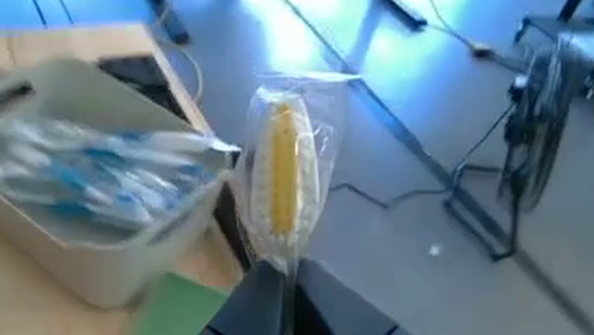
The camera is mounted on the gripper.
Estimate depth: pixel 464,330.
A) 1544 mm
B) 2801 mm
A
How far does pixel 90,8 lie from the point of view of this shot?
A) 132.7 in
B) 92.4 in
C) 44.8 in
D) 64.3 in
B
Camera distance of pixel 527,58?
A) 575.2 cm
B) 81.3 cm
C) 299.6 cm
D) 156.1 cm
C
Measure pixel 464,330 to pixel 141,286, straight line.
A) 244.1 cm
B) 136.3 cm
B
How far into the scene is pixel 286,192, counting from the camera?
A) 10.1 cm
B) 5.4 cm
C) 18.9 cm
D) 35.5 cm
A
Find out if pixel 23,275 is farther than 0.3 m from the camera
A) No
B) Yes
B
